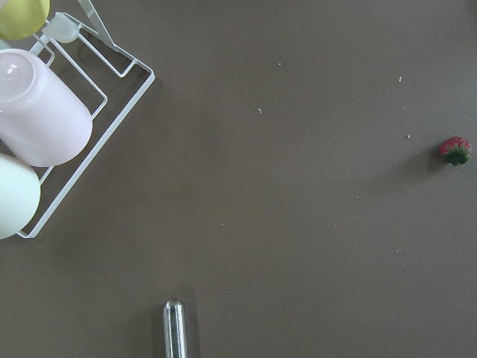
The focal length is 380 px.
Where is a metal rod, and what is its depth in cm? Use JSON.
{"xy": [173, 309], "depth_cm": 39.2}
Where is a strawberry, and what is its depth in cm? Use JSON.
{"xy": [455, 149], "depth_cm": 42.3}
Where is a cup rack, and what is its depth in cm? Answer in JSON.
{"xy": [96, 146], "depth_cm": 42.6}
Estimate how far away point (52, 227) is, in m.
0.415
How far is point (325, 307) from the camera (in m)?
0.414
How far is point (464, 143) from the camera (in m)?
0.423
